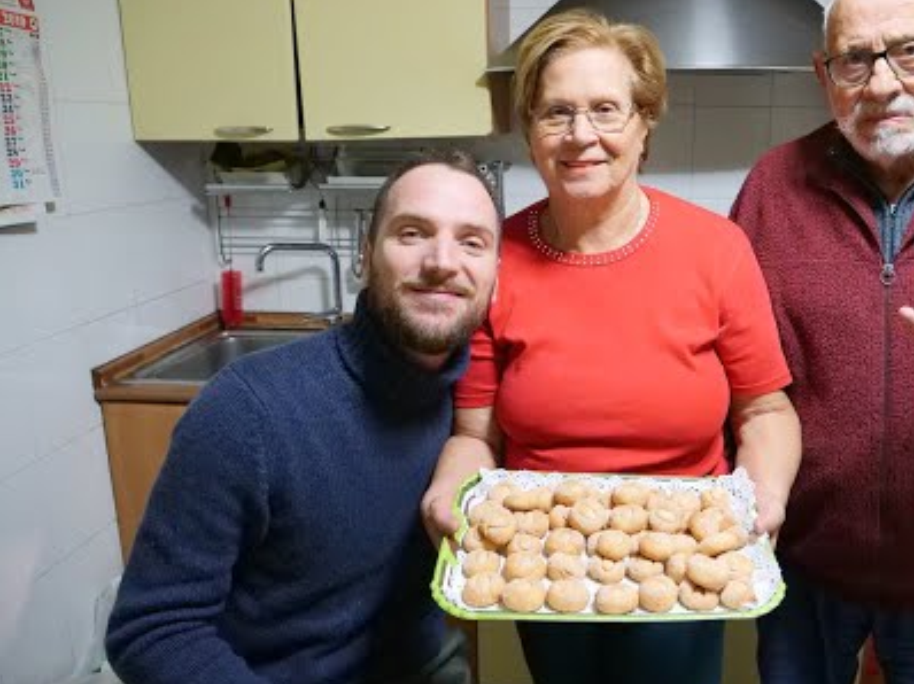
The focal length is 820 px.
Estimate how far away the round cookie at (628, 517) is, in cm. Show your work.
Edges: (609, 519), (647, 519)
True size: about 5.3 cm
Size in pixels = 647 - 609 = 38 px
Distance from the camera = focal length * true size / size in pixels = 820 * 5.3 / 38 = 114.4 cm
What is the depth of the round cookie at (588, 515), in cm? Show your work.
Edges: (567, 517), (609, 517)
True size: about 5.7 cm
Size in pixels = 609 - 567 = 42 px
Distance from the camera = focal length * true size / size in pixels = 820 * 5.7 / 42 = 111.3 cm
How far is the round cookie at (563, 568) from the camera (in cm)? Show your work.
Edges: (546, 567), (586, 567)
True size: about 5.2 cm
Size in pixels = 586 - 546 = 40 px
Distance from the camera = focal length * true size / size in pixels = 820 * 5.2 / 40 = 106.6 cm
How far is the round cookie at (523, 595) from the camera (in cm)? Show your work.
Edges: (500, 596), (545, 596)
True size: about 5.5 cm
Size in pixels = 545 - 500 = 45 px
Distance from the camera = focal length * true size / size in pixels = 820 * 5.5 / 45 = 100.2 cm
